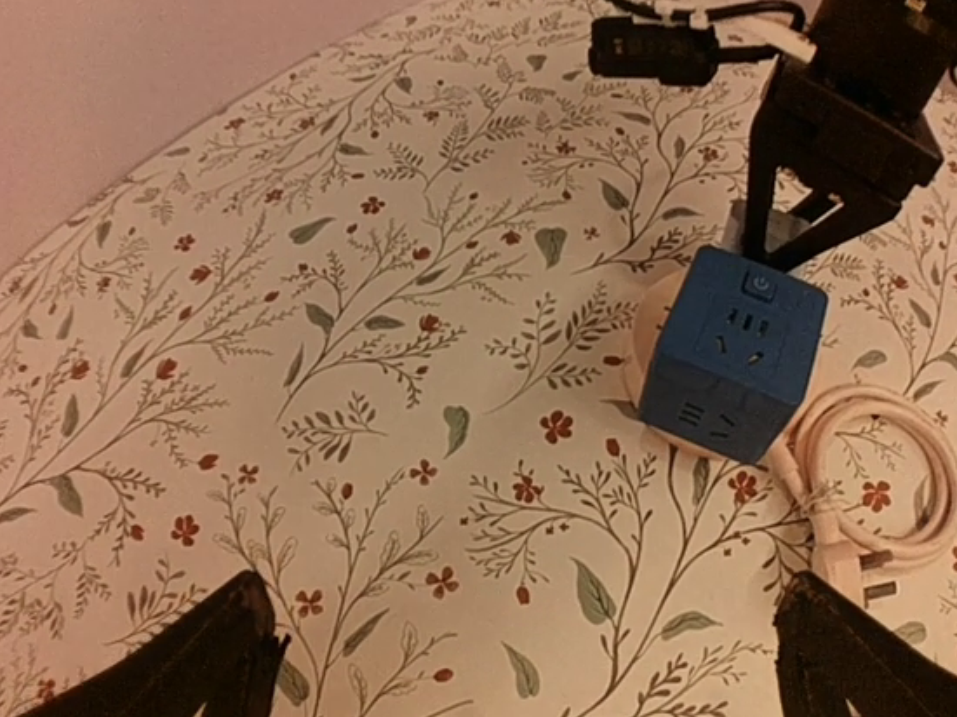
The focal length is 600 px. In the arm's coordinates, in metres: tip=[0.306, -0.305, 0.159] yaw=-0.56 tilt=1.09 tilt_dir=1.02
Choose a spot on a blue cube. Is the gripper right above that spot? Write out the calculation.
Blue cube: at (731, 364)
Going straight down, the gripper lands at: (531, 670)
Offset right in the picture ≈ 0.073 m
Offset up in the picture ≈ 0.095 m
Picture right, in the arm's axes = (cos(yaw), sin(yaw)) = (cos(-0.56), sin(-0.56)) = (0.847, -0.531)
Picture up, in the arm's axes = (-sin(yaw), cos(yaw)) = (0.531, 0.847)
Move = offset right · picture right + offset up · picture up = 0.073 · (0.847, -0.531) + 0.095 · (0.531, 0.847) = (0.112, 0.042) m
Goal = tip + move = (0.306, -0.305) + (0.112, 0.042) = (0.418, -0.263) m
Length of the move = √(0.112² + 0.042²) = 0.120 m
Lined up (within 0.02 m)? 0.120 ≥ 0.02, so no
